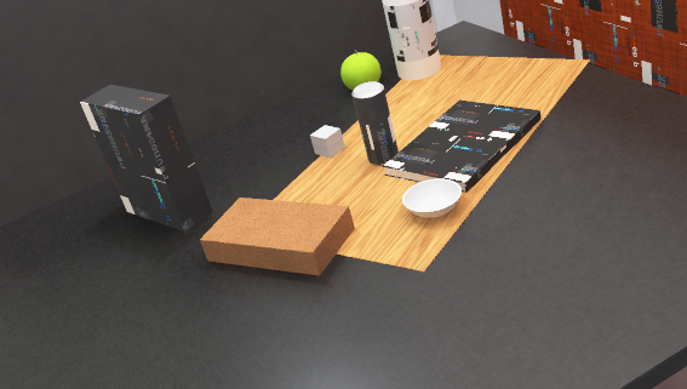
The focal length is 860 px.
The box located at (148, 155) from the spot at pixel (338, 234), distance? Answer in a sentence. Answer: distance from the box located at (148, 155) to the spot at pixel (338, 234) is roughly 1.1 feet
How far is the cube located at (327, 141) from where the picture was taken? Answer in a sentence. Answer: Relative to the camera, the cube located at (327, 141) sits at a depth of 4.9 feet.
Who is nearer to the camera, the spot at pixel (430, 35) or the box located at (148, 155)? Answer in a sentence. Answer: Of the spot at pixel (430, 35) and the box located at (148, 155), the one in front from the camera's view is the box located at (148, 155).
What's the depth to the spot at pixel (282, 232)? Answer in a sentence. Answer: Relative to the camera, the spot at pixel (282, 232) sits at a depth of 4.1 feet.
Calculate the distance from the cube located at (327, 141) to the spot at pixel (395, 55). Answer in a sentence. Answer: Going straight from the cube located at (327, 141) to the spot at pixel (395, 55) covers 1.0 feet.
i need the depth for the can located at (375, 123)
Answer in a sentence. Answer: The scene depth at the can located at (375, 123) is 4.6 feet.
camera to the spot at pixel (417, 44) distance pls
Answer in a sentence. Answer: By my estimate, the spot at pixel (417, 44) is 5.4 feet from the camera.
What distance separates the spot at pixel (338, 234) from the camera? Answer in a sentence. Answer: In camera coordinates, the spot at pixel (338, 234) has a depth of 4.1 feet.
